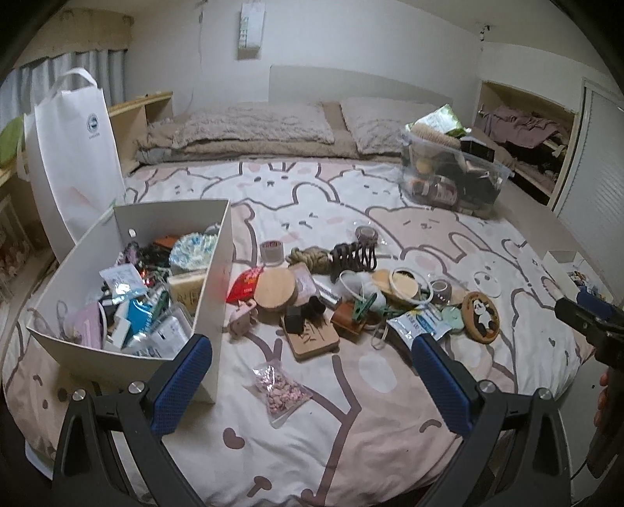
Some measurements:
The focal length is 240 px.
- Which is more close to camera, the point at column 455, row 107 or the point at column 351, row 318?
A. the point at column 455, row 107
B. the point at column 351, row 318
- B
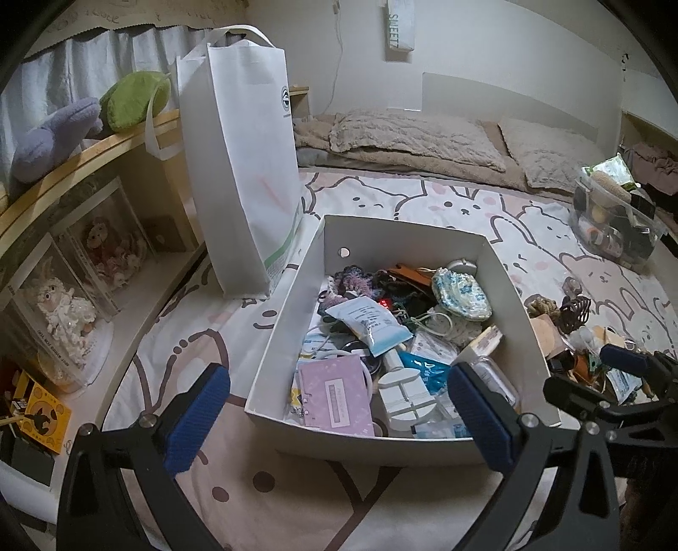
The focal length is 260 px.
- Which is more close to camera, the point at column 539, row 204 or the point at column 173, row 387?
A. the point at column 173, row 387
B. the point at column 539, row 204
- A
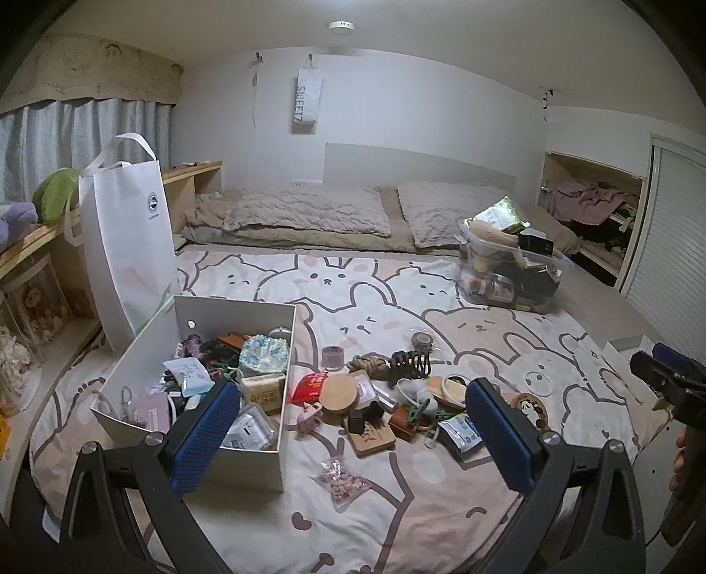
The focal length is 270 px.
- Which is more close to camera, the point at column 527, row 340 or the point at column 506, row 125?
A. the point at column 527, row 340
B. the point at column 506, row 125
- A
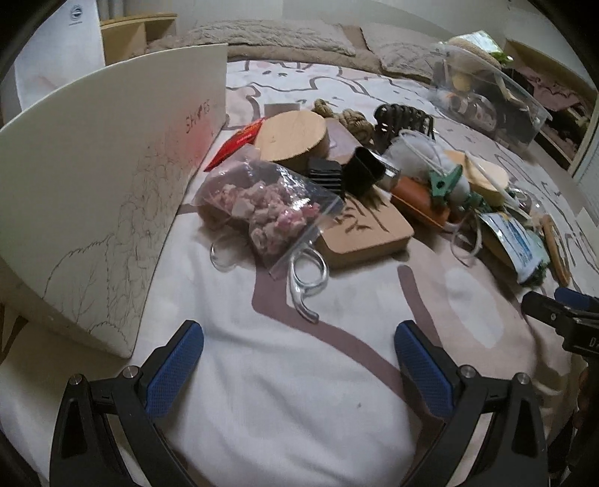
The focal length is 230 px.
- Which is more close to camera, the point at column 227, row 181 or the point at column 388, row 392?
A. the point at column 227, row 181
B. the point at column 388, row 392
- B
